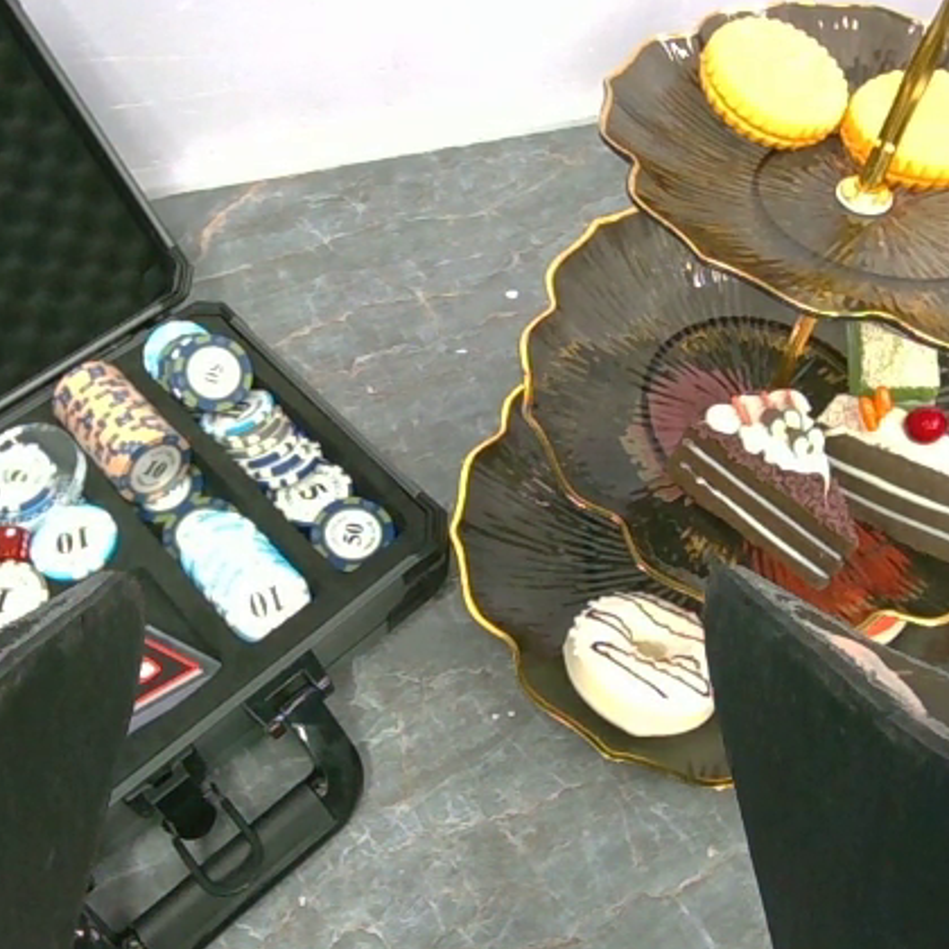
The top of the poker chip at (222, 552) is 48 millimetres above the work surface.
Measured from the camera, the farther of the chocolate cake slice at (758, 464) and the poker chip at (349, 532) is the poker chip.
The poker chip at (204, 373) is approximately 42 millimetres in width.
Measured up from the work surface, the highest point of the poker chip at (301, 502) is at 44 millimetres.
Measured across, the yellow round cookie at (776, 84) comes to 48 millimetres.
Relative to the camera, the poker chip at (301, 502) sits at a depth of 469 millimetres.
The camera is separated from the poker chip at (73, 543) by 451 millimetres.
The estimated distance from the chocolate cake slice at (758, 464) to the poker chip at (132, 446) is 289 millimetres.
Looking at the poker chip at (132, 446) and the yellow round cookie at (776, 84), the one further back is the poker chip.
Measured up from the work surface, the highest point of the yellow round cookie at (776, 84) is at 257 millimetres.
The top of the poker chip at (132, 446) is 67 millimetres above the work surface.
